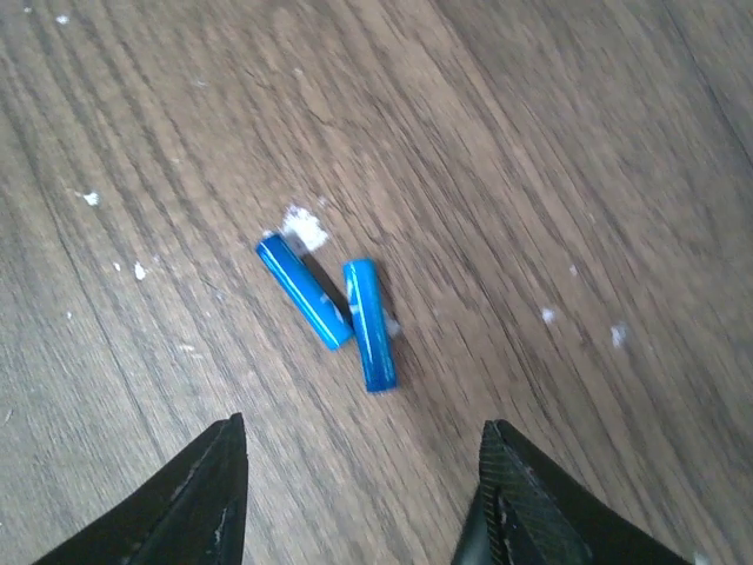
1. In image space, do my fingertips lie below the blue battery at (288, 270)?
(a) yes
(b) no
(a)
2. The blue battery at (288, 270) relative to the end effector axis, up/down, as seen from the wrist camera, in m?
0.012 m up.
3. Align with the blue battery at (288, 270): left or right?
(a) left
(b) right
(a)
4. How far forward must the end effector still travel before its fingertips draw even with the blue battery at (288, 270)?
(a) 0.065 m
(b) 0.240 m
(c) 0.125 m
(a)
